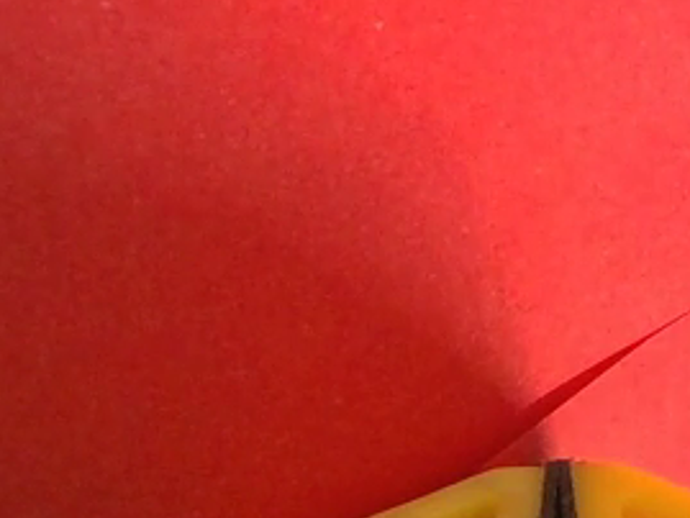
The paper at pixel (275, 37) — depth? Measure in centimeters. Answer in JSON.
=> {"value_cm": 6.8}
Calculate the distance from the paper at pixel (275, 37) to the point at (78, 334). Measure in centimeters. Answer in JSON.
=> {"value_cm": 2.2}
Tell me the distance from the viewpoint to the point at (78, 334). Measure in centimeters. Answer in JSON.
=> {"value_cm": 6.6}
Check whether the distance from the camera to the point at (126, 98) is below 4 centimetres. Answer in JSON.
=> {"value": false}
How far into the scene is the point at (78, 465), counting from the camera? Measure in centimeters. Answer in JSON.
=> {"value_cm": 6.9}
